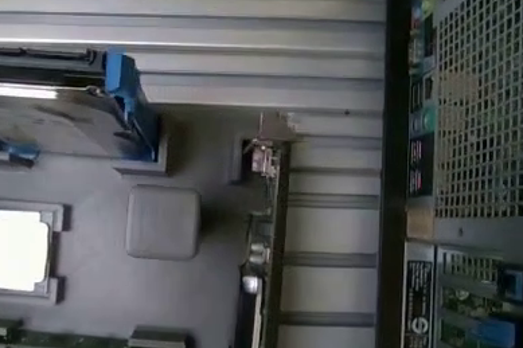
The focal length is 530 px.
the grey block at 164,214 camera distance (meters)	0.205
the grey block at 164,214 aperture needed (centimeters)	2.7
